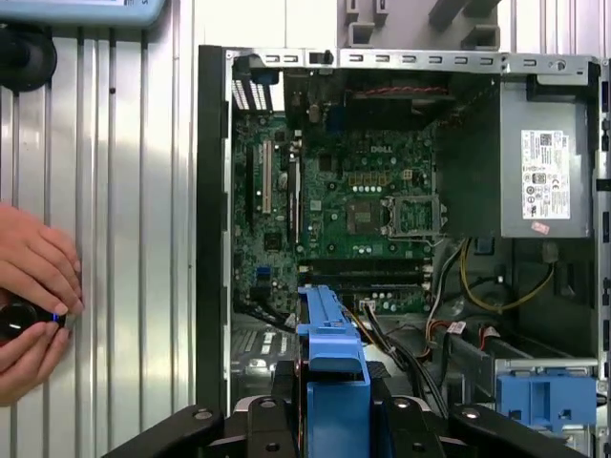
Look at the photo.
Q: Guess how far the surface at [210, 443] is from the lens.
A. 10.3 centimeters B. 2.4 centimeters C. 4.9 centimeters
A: A
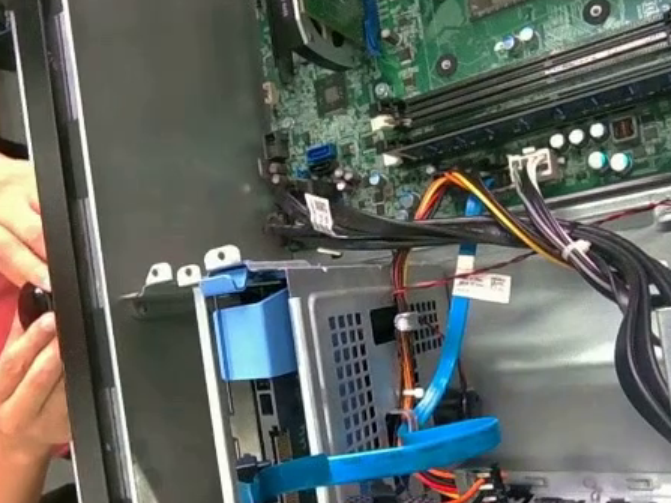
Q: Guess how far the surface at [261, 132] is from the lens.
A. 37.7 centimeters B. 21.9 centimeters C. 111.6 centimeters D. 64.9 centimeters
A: A
